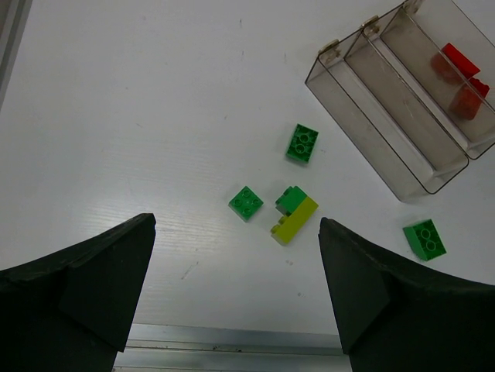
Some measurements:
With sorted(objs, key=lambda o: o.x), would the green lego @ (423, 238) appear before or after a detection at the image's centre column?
after
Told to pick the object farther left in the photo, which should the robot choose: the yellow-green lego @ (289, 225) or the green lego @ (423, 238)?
the yellow-green lego
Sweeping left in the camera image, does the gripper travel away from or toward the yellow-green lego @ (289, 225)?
away from
